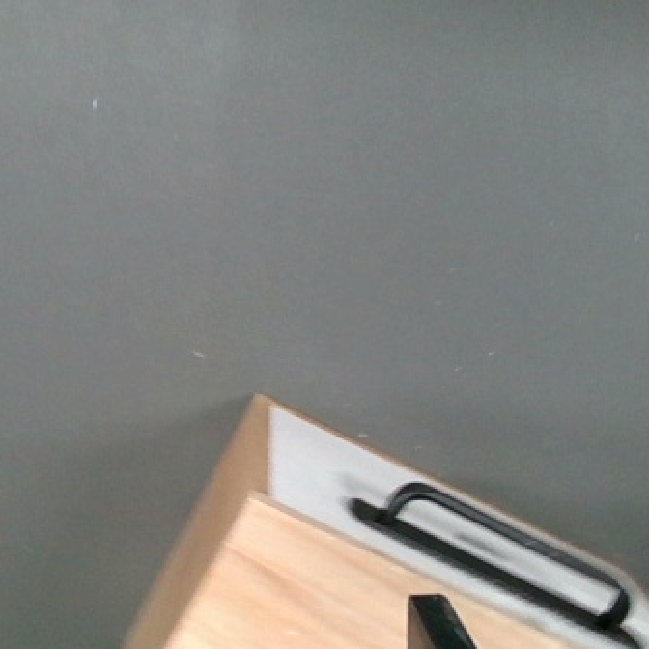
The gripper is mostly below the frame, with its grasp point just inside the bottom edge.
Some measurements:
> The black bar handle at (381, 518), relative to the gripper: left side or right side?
Right.
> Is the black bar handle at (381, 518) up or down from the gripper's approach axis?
Down.
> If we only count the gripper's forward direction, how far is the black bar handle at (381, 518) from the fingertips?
Approximately 28.1cm.
